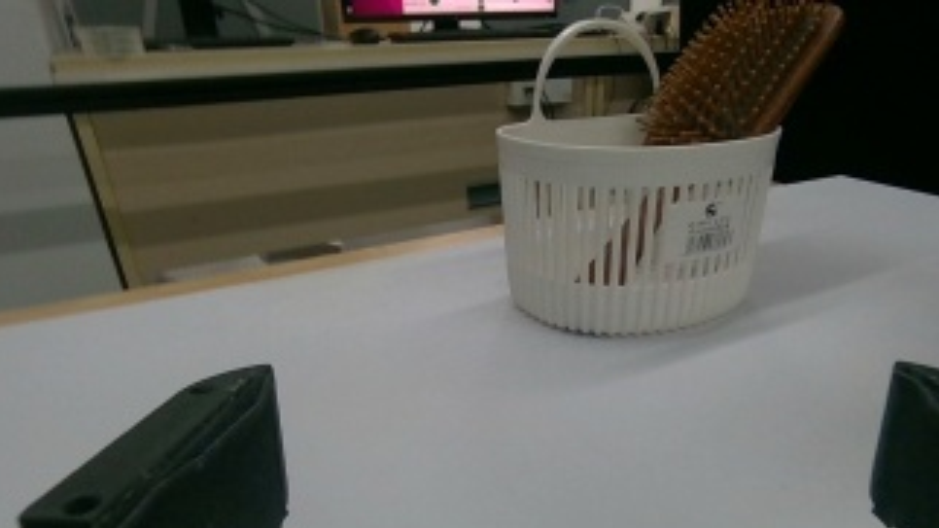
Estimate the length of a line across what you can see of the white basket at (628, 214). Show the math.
True size ~ 14.4 cm
Opposite edges: (501, 156), (763, 211)
Size in pixels = sqrt((763 - 501)**2 + (211 - 156)**2) = 268 px
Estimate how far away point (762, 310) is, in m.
0.37
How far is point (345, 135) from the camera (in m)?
1.41
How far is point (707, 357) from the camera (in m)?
0.32
